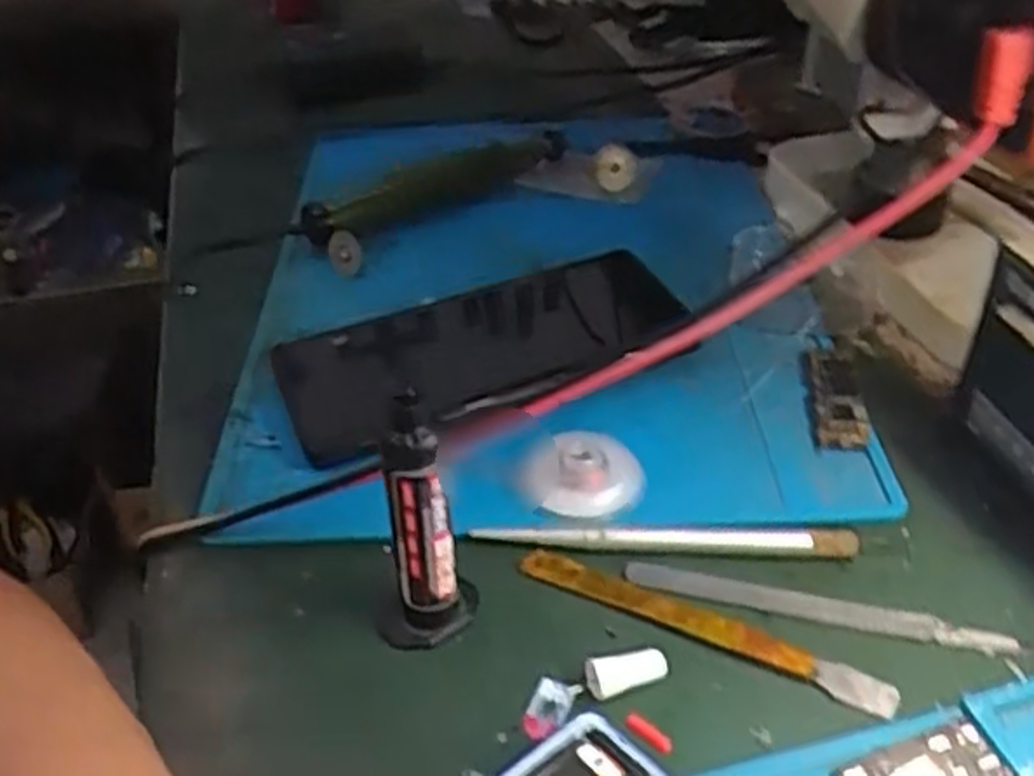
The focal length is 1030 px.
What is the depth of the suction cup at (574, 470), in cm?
36.6
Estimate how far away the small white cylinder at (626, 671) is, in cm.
30.4
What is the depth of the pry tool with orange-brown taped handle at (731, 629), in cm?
32.1
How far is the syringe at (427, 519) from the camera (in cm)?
30.0
